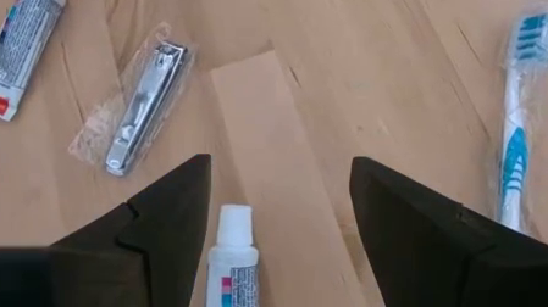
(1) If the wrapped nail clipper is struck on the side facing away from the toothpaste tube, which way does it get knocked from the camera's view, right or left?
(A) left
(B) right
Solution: (A) left
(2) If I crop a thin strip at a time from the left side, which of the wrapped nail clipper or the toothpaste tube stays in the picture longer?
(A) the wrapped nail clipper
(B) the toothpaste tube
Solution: (A) the wrapped nail clipper
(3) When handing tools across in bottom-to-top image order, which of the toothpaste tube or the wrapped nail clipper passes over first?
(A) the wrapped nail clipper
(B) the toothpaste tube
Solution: (A) the wrapped nail clipper
